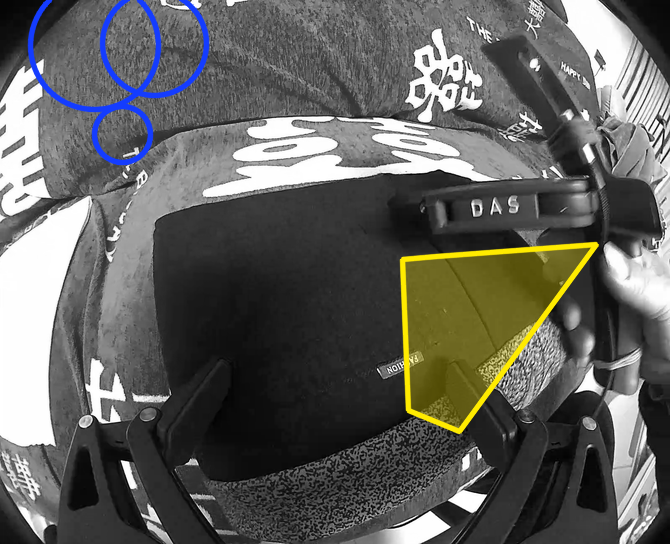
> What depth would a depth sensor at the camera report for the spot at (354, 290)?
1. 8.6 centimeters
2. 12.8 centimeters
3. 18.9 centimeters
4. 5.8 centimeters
2. 12.8 centimeters
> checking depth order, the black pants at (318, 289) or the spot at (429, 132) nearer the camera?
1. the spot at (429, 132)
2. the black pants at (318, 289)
2. the black pants at (318, 289)
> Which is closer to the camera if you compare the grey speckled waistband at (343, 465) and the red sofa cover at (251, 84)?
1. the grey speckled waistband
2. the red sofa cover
1. the grey speckled waistband
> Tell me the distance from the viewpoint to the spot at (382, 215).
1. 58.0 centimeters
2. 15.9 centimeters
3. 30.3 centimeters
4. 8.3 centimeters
2. 15.9 centimeters
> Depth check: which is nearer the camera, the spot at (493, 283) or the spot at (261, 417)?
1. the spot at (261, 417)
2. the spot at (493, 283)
1. the spot at (261, 417)
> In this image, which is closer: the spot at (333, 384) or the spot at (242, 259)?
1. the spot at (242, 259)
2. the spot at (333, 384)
2. the spot at (333, 384)
